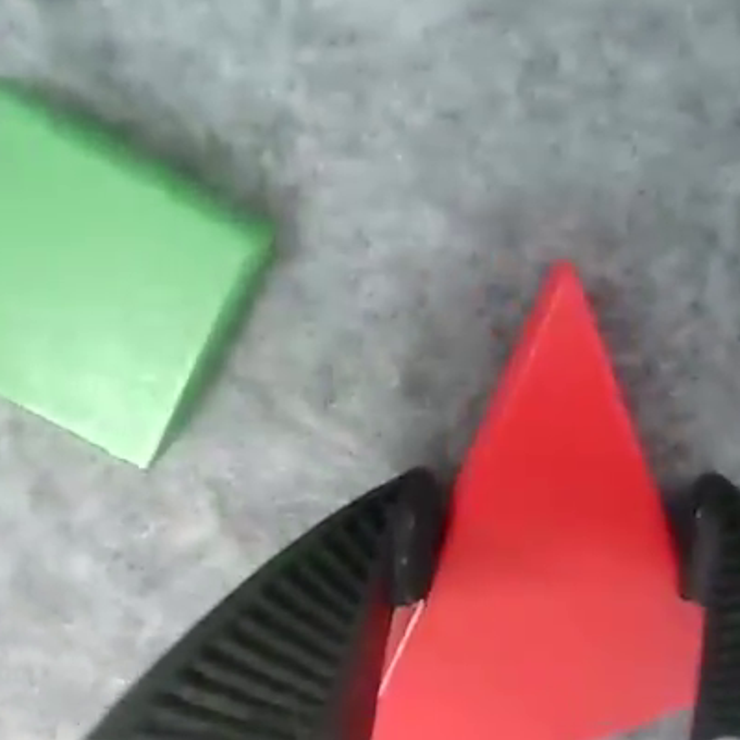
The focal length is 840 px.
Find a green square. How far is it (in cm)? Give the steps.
Position in the image: (78, 274)
Opposite edges: (12, 400), (136, 150)
Size in the image = sqrt((136 - 12)^2 + (400 - 150)^2) = 279 px
Physical size ≈ 3.6 cm
Distance from the camera = focal length * physical size / size in the image = 840 * 3.6 / 279 = 10.8 cm
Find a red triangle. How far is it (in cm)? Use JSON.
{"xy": [550, 554], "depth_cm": 11.5}
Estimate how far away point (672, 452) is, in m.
0.120
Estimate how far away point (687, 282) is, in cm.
11.1
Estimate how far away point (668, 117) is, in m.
0.104
